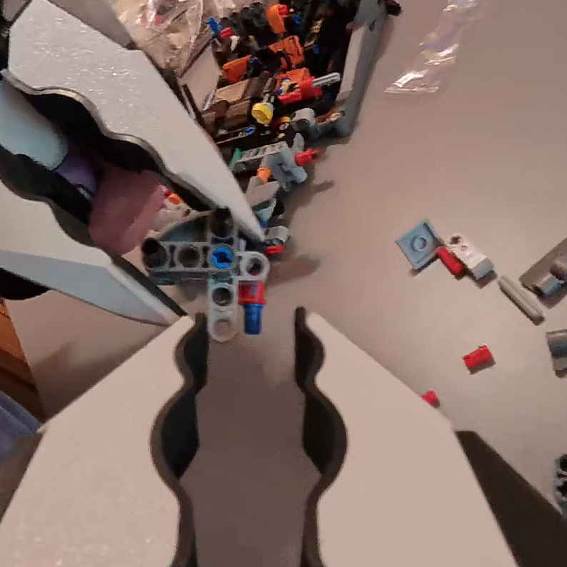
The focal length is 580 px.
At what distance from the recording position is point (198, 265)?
14.1cm

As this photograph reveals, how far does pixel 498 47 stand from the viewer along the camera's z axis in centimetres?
31.9

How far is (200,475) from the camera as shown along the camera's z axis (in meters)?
0.25

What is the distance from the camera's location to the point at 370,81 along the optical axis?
14.18 inches

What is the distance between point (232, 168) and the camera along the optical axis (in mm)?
332

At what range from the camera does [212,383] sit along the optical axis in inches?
11.22
